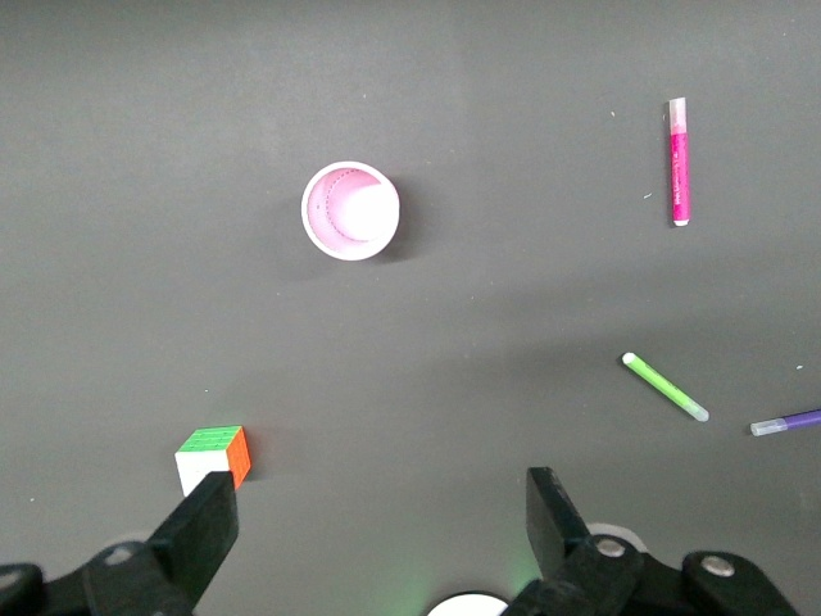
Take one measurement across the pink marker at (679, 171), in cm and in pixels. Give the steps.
True span ≈ 13.1 cm
Edge pixels: (677, 99), (681, 225)
Span in pixels = √((681 − 677)² + (225 − 99)²) = 126 px
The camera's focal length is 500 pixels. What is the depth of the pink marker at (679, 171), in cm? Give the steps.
Distance = focal length × true span / span in pixels = 500 × 13.1 / 126 = 52.0 cm
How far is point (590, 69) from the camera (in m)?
0.512
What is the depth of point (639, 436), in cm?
61.9
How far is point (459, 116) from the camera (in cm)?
52.6
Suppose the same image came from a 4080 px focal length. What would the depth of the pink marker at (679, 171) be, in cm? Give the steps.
Distance = focal length × true span / span in pixels = 4080 × 13.1 / 126 = 424.2 cm
